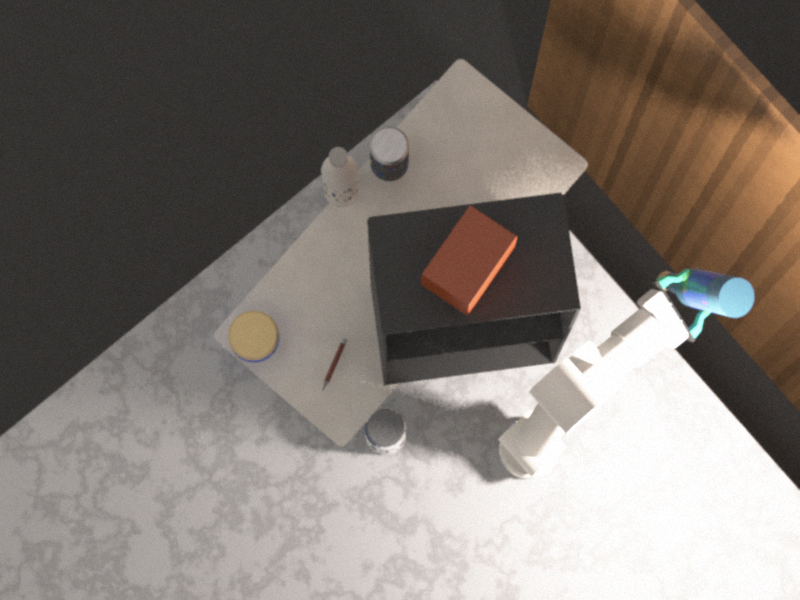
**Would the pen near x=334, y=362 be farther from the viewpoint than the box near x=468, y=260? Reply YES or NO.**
YES

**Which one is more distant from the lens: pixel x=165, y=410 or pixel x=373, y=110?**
Pixel x=373, y=110 is farther.

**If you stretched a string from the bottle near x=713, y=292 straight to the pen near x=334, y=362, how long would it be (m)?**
~0.71 m

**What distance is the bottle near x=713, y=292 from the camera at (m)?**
I'd say 3.14 m.

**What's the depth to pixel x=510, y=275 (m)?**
Its depth is about 3.06 m.

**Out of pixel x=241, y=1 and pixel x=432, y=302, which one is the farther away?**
The more distant is pixel x=241, y=1.

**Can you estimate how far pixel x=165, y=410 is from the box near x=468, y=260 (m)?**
~0.77 m

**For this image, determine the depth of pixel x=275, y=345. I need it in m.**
3.51 m, roughly.

